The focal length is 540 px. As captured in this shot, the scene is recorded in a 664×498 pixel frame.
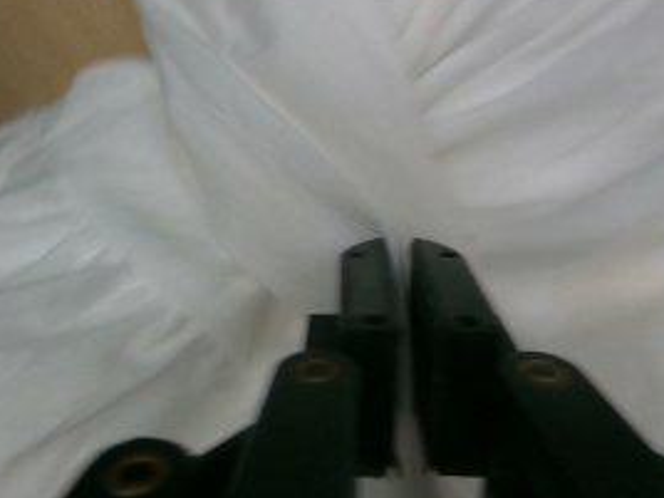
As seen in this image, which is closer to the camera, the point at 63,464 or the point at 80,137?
the point at 63,464

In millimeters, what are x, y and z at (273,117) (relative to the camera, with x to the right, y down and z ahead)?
(-15, -34, 140)

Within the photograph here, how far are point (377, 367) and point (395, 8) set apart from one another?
11.7 centimetres

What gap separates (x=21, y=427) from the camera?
106mm

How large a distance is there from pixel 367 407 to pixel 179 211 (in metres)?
0.08

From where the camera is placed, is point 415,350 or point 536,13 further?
point 536,13

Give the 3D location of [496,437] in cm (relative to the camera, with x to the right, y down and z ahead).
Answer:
(2.3, 2.6, 7.3)

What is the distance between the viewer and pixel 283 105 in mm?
146

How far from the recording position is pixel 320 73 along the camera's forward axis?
149 millimetres

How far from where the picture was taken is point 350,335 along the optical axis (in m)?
0.08

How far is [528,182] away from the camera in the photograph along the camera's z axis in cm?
16.4

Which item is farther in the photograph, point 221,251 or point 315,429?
point 221,251

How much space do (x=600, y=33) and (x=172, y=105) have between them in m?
0.14

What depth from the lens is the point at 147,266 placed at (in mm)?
131

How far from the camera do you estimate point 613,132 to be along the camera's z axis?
17.1cm

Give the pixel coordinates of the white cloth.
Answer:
[315, 125]

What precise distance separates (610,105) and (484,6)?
52 mm

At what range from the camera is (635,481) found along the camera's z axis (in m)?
0.05
